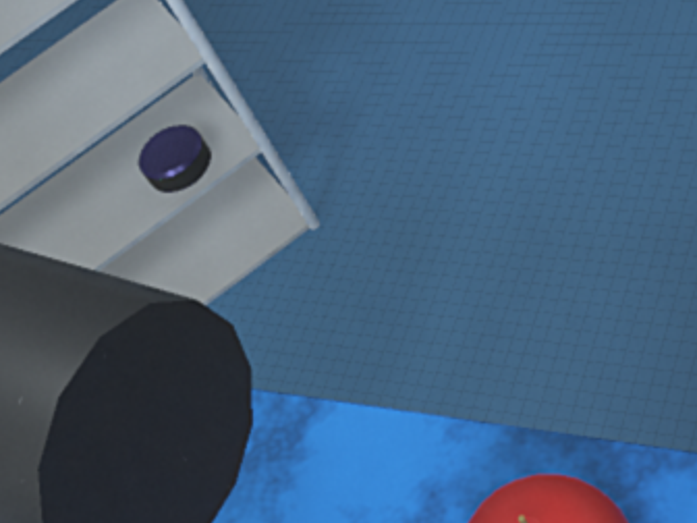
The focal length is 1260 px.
the surface at (233, 320) depth estimate: 161.7 centimetres
the surface at (227, 115) or the surface at (11, 351) farther away: The surface at (227, 115)
measured depth of the surface at (515, 484): 50.6 centimetres
the surface at (378, 380) depth estimate: 147.5 centimetres
the surface at (61, 499) depth estimate: 28.4 centimetres
